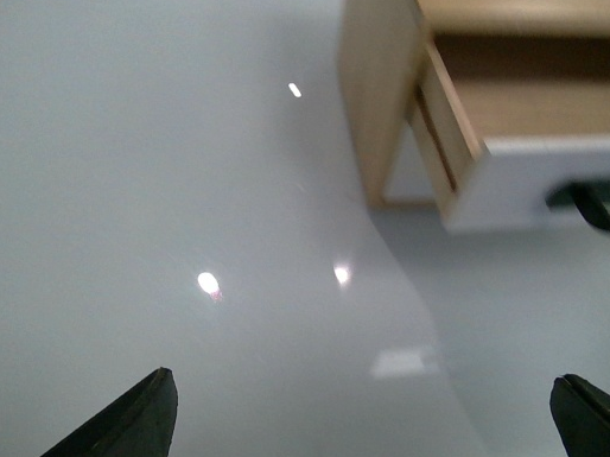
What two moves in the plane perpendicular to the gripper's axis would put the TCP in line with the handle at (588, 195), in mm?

right by 163 millimeters, down by 29 millimeters

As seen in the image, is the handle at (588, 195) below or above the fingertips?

above

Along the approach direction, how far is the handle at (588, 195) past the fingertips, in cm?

21.0 centimeters

